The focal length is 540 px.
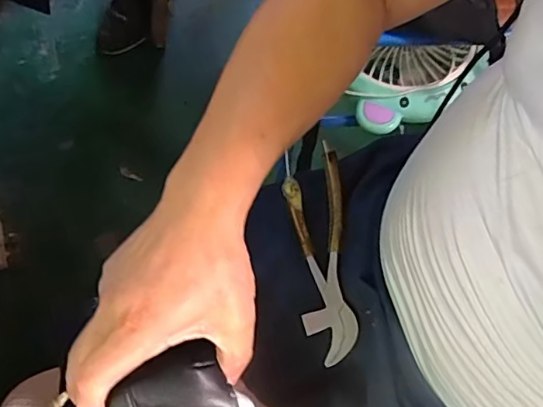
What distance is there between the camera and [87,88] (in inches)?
47.91

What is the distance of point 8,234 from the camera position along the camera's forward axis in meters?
1.055

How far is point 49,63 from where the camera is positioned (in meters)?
1.232

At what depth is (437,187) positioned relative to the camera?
36.5cm

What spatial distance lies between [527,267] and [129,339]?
0.728 ft

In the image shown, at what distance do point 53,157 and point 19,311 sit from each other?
1.063ft

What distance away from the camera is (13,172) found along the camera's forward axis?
1104 millimetres

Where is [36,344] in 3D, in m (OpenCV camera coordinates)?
(-0.442, 0.265, 1.014)

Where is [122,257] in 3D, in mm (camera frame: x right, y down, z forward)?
(-90, 33, 326)

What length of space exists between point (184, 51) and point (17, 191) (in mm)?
479

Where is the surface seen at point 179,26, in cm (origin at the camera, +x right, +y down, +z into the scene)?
(-21.1, -40.7, 124.2)

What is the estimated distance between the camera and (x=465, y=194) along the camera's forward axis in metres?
0.341

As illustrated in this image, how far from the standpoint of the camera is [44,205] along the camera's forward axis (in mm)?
1095

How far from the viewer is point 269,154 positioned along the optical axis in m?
0.337

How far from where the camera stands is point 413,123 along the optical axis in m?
0.800

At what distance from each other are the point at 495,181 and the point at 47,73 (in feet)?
3.742

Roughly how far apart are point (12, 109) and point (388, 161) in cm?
95.5

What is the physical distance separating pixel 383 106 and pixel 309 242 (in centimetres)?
37.3

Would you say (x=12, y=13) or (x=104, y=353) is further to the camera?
(x=12, y=13)

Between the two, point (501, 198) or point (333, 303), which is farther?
point (333, 303)

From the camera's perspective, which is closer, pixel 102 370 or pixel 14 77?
pixel 102 370

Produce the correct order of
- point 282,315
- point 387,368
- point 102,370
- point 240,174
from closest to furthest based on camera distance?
1. point 102,370
2. point 240,174
3. point 387,368
4. point 282,315

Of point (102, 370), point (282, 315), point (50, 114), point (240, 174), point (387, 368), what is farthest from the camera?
point (50, 114)
